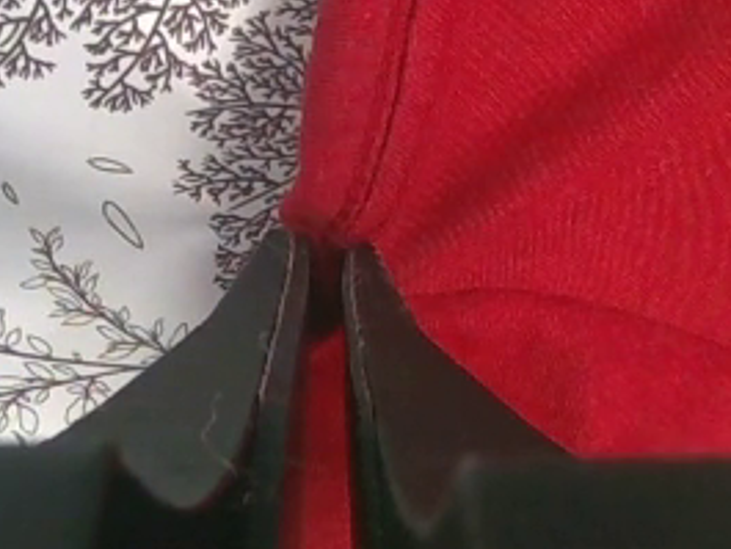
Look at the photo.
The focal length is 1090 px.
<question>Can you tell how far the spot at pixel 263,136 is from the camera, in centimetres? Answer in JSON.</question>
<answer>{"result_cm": 15.0}</answer>
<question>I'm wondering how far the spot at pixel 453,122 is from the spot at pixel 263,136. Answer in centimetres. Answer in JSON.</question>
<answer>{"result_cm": 2.7}</answer>
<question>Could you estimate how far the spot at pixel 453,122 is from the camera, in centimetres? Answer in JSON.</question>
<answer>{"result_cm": 15.0}</answer>
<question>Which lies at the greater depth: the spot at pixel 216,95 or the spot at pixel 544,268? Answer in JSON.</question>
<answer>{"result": "spot at pixel 544,268"}</answer>
